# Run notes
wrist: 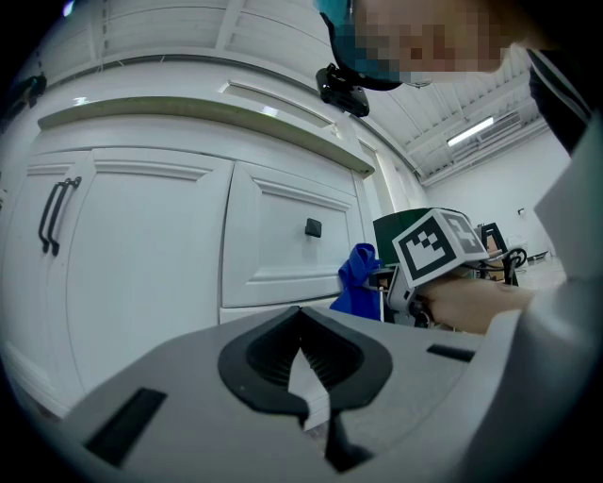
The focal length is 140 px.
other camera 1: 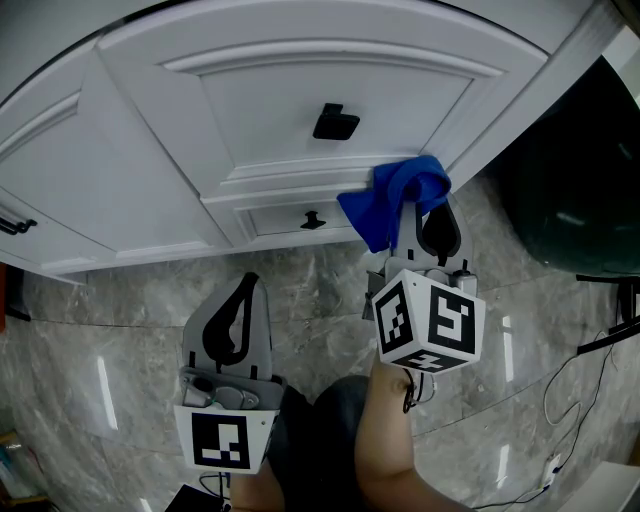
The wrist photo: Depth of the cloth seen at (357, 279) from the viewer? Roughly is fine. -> 22 centimeters
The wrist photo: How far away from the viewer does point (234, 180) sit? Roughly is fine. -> 20 centimeters
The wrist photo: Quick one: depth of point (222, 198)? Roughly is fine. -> 19 centimeters
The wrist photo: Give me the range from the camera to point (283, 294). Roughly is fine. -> 20 centimeters
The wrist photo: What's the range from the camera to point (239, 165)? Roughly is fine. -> 21 centimeters
